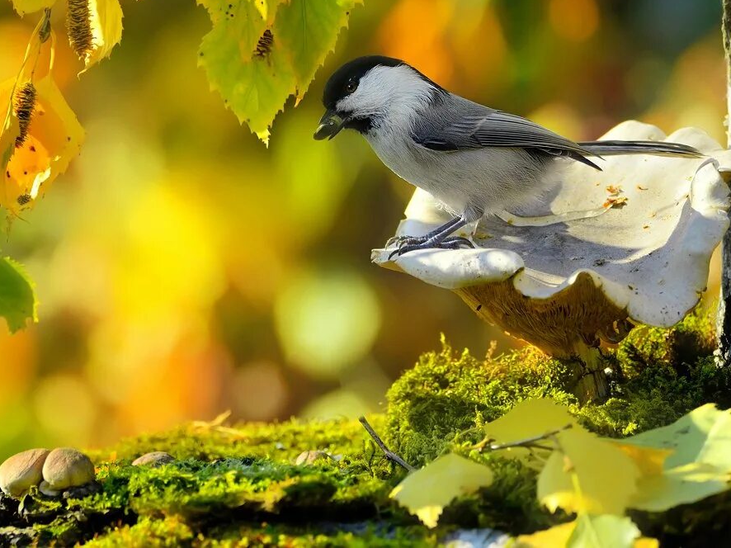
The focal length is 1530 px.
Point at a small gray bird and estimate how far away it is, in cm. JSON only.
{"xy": [455, 145], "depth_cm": 48.0}
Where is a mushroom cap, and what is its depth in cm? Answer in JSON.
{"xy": [591, 249], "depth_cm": 44.3}
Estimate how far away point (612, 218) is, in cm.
46.1
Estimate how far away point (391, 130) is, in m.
0.490
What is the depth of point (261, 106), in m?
0.379
